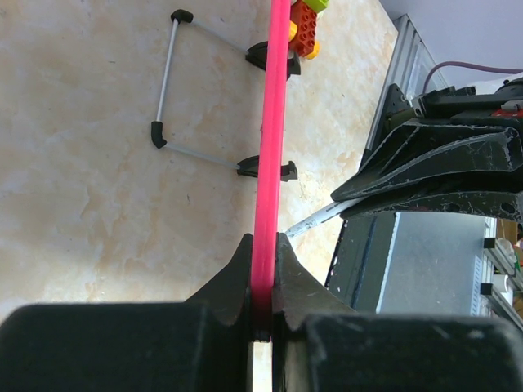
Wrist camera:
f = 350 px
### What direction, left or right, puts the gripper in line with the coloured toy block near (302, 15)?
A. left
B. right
B. right

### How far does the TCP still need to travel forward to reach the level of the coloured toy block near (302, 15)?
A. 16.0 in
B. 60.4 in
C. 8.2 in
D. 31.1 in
A. 16.0 in

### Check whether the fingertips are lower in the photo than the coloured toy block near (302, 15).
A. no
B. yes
B. yes

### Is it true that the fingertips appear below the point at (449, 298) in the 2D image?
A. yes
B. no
B. no

